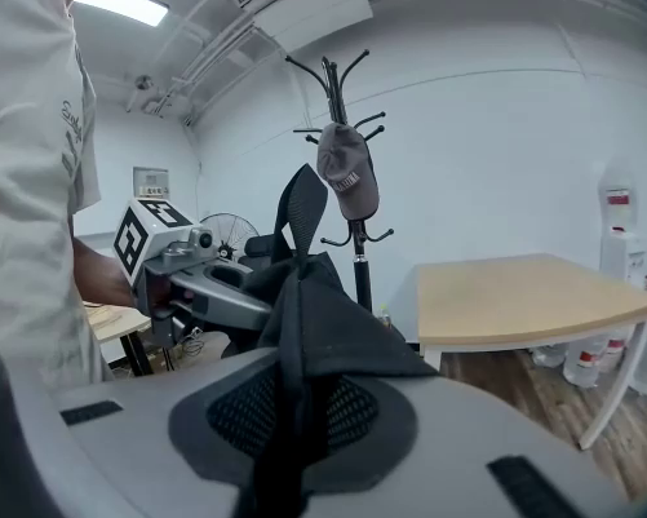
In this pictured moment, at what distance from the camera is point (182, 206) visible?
2.093 m

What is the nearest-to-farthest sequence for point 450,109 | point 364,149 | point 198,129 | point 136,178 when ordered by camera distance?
point 364,149, point 450,109, point 136,178, point 198,129

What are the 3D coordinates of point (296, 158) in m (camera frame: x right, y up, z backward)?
(-0.236, 0.927, -1.652)

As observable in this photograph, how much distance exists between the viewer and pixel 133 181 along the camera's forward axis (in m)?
1.503

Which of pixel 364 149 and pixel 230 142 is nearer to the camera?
pixel 364 149

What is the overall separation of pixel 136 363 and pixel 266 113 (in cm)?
251.1

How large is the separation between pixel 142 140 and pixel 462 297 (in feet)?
10.567

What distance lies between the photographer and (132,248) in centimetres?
12.6

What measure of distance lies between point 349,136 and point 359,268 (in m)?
0.399

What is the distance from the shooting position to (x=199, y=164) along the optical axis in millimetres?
2191

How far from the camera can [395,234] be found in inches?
57.30

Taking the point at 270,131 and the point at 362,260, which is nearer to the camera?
the point at 362,260

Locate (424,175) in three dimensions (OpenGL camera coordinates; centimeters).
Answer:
(74.0, 59.8, -128.6)

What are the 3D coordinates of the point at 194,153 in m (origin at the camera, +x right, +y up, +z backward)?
(-1.780, 1.490, -2.164)

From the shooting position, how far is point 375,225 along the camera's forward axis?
1509mm

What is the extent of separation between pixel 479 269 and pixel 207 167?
2.970m

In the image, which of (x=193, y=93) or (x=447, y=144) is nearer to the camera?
(x=447, y=144)

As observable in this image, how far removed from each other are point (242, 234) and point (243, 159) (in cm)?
85.7

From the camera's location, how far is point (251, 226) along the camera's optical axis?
1866 millimetres

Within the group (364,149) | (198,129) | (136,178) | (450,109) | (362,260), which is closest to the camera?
(364,149)

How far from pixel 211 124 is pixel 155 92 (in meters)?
0.812

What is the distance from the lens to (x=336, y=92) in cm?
54.5

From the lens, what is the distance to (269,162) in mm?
1767
